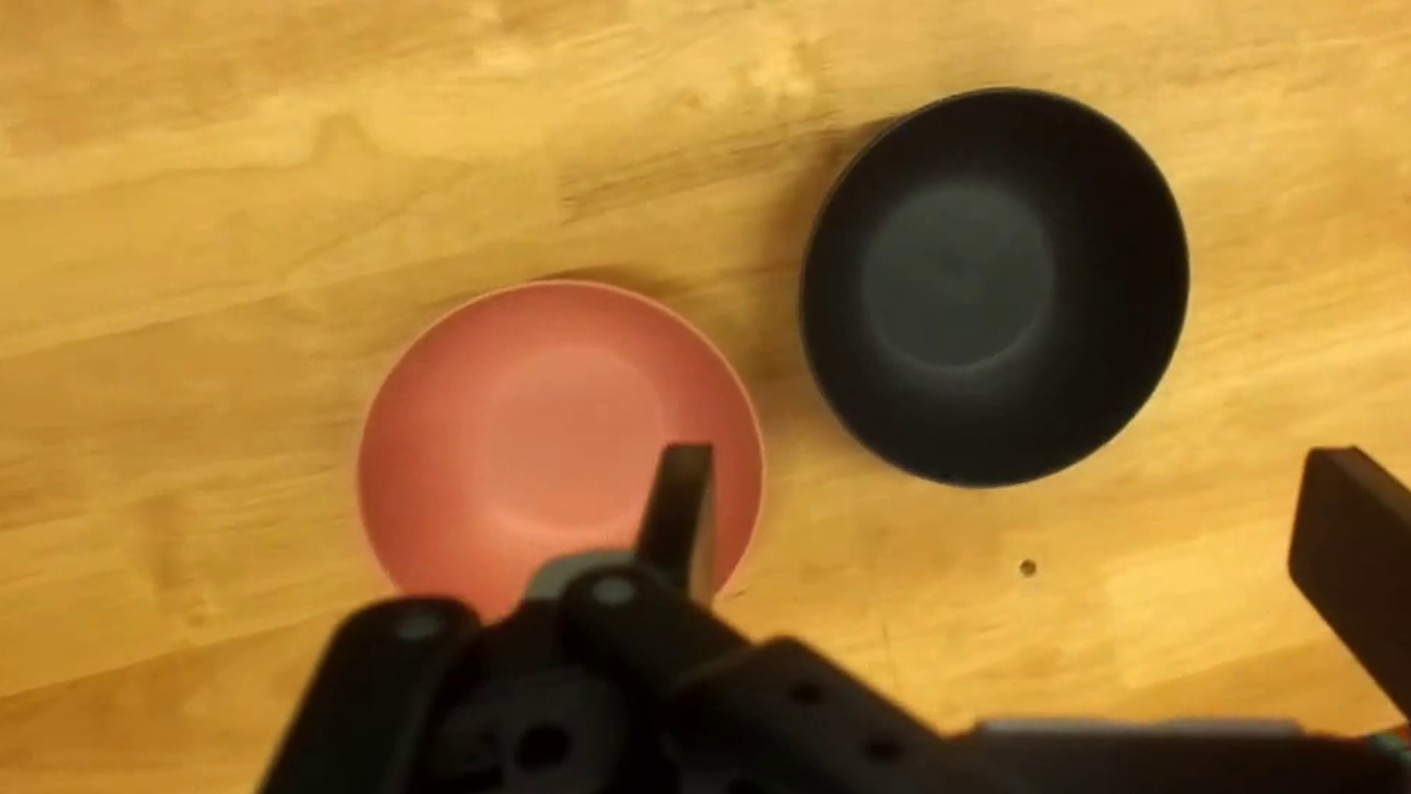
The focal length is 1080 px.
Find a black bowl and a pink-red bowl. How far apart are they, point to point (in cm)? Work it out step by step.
Black bowl: at (996, 264), depth ~ 51.6 cm
Pink-red bowl: at (557, 380), depth ~ 51.2 cm
Offset across the image ~ 21.6 cm
Depth offset = 51.6 - 51.2 = 0.4 cm
Straight-line distance = sqrt(offset across the image**2 + depth offset**2) = sqrt(21.6**2 + 0.4**2) = 21.6 cm
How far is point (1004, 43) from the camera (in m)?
0.50
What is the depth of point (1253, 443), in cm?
55.7
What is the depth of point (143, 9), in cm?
45.7
